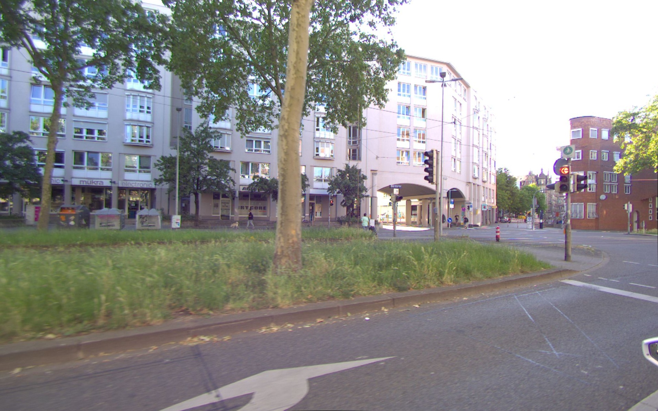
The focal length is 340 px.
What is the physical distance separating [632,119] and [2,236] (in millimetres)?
57851

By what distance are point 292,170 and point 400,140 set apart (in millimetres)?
37467

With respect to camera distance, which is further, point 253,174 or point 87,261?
point 253,174

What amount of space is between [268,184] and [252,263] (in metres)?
24.2

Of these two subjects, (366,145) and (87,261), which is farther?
(366,145)

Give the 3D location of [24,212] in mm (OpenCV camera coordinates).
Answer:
(-23103, 334, 25407)

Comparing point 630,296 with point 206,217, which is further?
point 206,217

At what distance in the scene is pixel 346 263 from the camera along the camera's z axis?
6.72m

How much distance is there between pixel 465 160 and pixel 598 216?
25.0 m

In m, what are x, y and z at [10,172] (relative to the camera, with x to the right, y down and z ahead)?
(-22.40, -2.39, 23.53)

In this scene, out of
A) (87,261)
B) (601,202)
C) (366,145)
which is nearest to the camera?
(87,261)

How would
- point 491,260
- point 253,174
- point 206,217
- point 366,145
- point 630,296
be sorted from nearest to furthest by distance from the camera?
point 630,296
point 491,260
point 253,174
point 206,217
point 366,145

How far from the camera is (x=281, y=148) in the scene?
6.13 m

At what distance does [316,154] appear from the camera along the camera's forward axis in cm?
3722

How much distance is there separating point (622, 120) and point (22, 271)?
5491 cm

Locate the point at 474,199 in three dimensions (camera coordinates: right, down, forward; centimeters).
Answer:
(2276, -137, 5375)

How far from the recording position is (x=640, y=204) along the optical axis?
58.6m

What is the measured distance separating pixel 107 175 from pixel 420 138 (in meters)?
35.4

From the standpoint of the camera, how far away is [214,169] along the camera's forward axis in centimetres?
2766

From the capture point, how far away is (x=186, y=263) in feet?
19.5

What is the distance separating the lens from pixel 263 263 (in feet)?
21.9

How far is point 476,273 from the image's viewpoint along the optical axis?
693 centimetres

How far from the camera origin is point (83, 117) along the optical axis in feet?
99.9
